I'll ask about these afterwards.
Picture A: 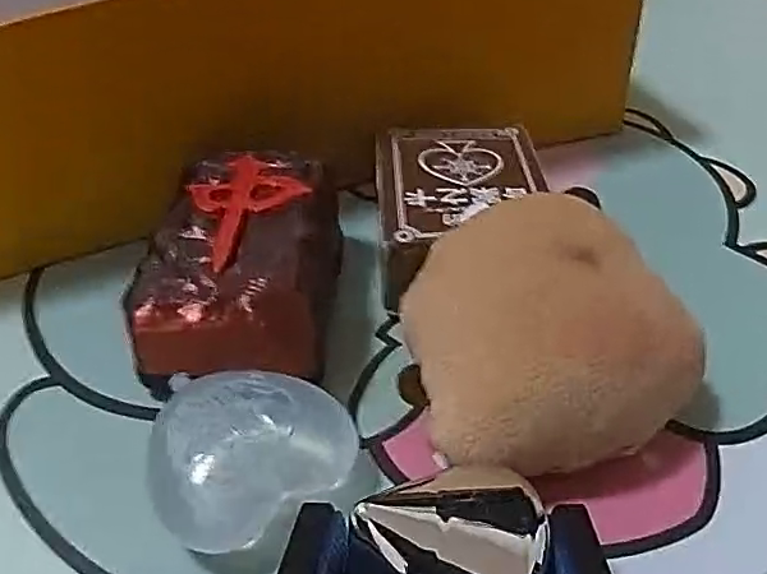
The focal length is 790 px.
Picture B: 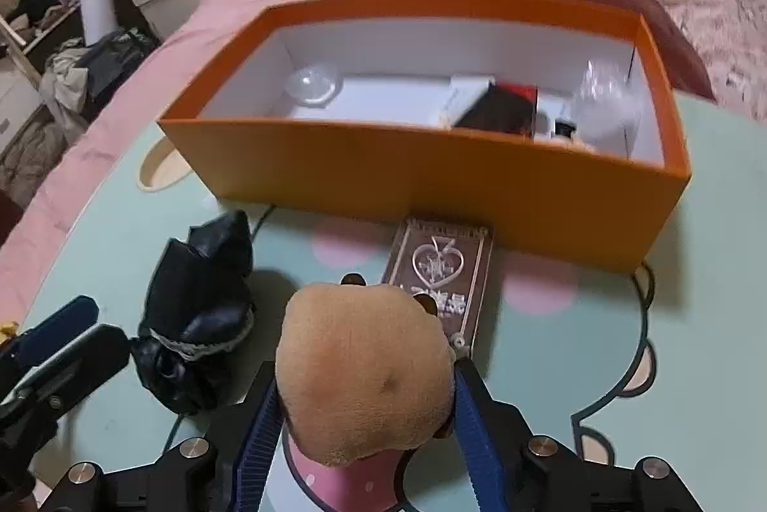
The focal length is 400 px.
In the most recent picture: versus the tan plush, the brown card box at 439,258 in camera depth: farther
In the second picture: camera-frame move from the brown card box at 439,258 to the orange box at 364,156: 1.2 inches to the left, 1.5 inches up and 0.3 inches back
